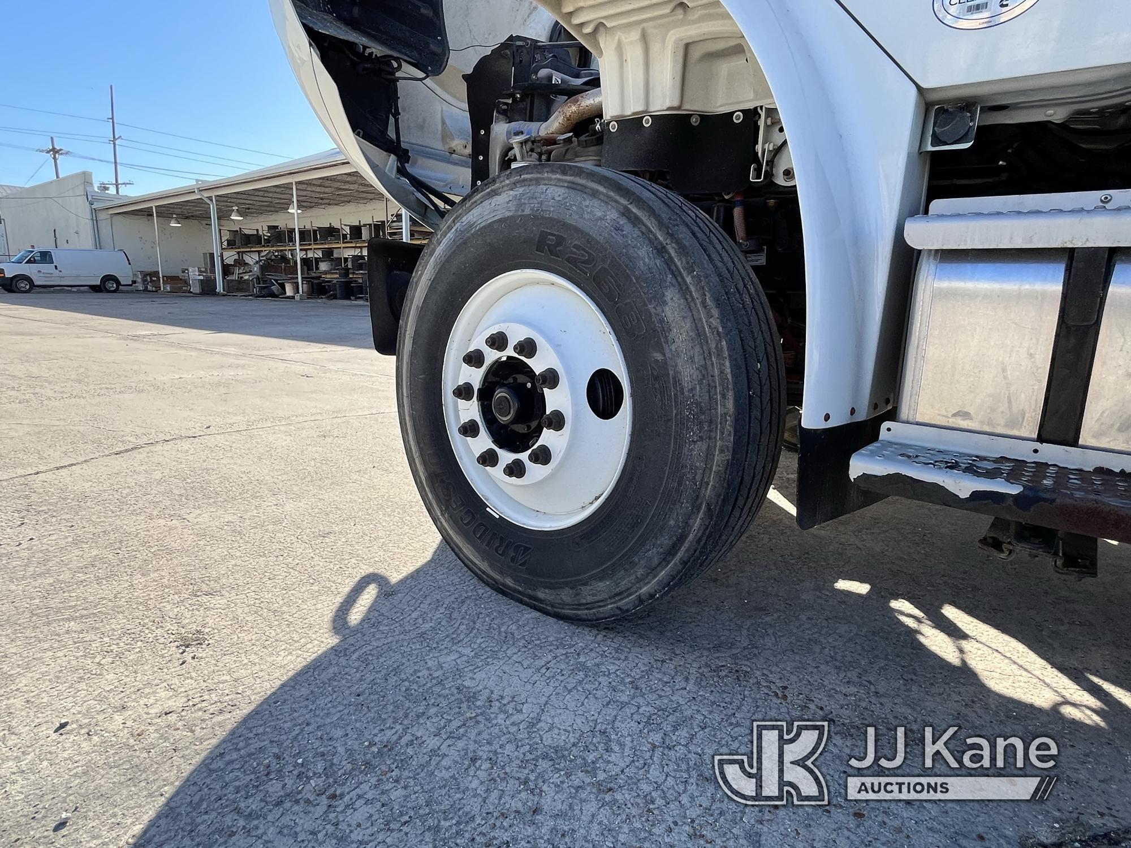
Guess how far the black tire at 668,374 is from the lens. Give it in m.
1.91 meters
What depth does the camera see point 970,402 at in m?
1.73 meters
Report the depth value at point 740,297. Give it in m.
1.88 meters
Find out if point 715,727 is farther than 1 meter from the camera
yes
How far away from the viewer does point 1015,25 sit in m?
1.64 meters
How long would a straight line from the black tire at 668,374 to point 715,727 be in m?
0.80 meters
